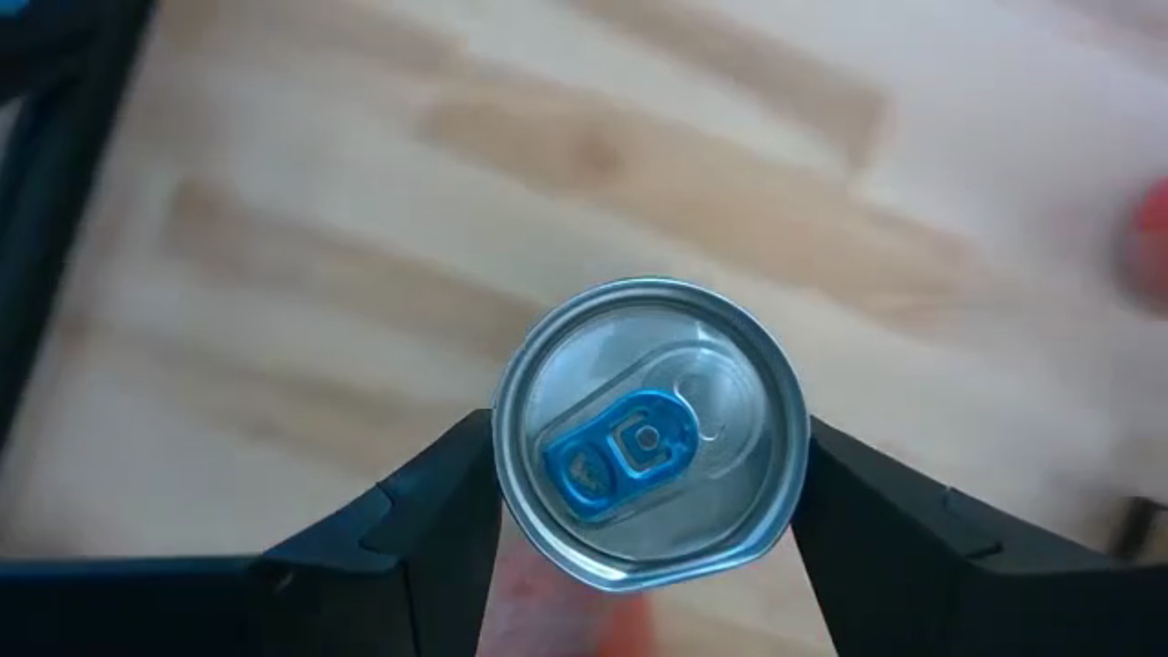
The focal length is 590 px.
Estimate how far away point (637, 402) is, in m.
0.096
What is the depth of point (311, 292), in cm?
24.2
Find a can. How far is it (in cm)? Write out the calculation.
Position in the image: (650, 422)
Edge pixels: (613, 284), (686, 579)
Size in pixels = sqrt((686 - 613)^2 + (579 - 284)^2) = 304 px
Physical size ≈ 4.9 cm
Distance = focal length * physical size / size in pixels = 590 * 4.9 / 304 = 9.5 cm
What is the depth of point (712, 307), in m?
0.098
